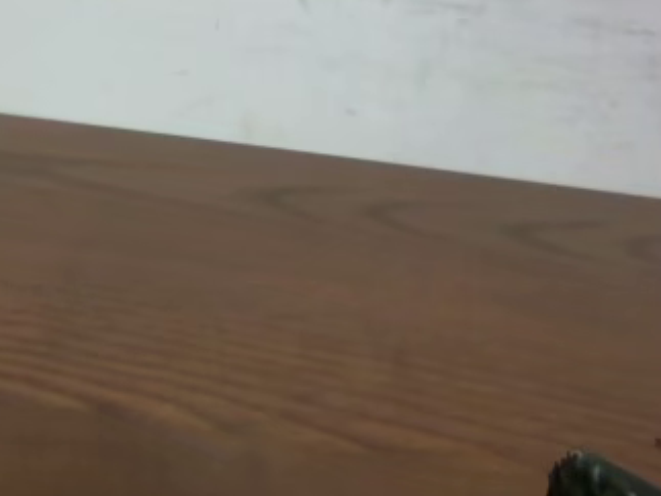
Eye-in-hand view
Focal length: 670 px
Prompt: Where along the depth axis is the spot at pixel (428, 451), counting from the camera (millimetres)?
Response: 328 millimetres

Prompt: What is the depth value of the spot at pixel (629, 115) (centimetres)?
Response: 60.7 centimetres

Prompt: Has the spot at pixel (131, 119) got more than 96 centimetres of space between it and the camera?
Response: No

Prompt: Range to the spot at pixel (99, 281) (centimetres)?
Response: 39.6 centimetres

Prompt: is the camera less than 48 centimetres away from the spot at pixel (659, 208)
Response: No

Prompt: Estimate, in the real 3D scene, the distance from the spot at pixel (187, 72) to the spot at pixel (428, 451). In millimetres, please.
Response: 391 millimetres

